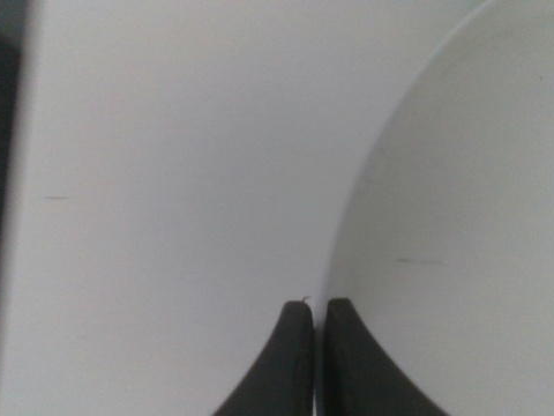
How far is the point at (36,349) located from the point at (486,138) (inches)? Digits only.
8.3
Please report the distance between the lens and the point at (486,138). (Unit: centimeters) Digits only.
16.1
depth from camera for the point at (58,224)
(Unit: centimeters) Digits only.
24.1
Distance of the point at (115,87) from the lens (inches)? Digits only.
9.6
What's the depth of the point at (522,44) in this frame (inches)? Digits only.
6.2
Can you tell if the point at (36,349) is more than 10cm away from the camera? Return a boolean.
True
